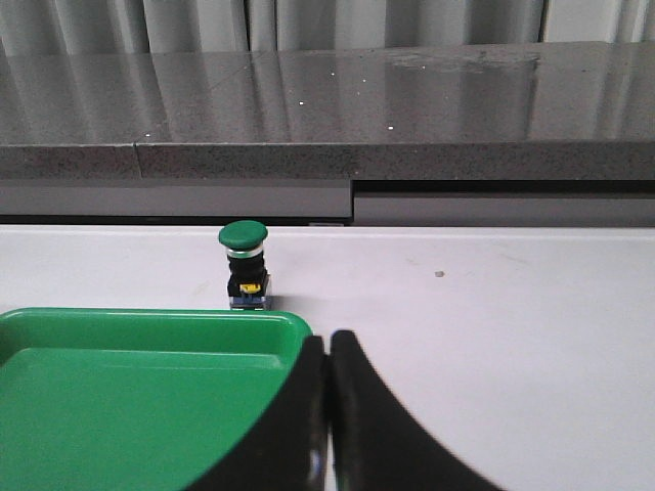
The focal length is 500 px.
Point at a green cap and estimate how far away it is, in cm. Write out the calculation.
Pixel: (244, 234)
Opposite edges: (219, 234), (267, 234)
Size in the image = 267 - 219 = 48 px
Actual size ≈ 3.7 cm
Distance from the camera = focal length × actual size / size in the image = 500 × 3.7 / 48 = 38.5 cm
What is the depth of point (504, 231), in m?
0.530
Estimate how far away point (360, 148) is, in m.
0.502
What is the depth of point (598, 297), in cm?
42.7
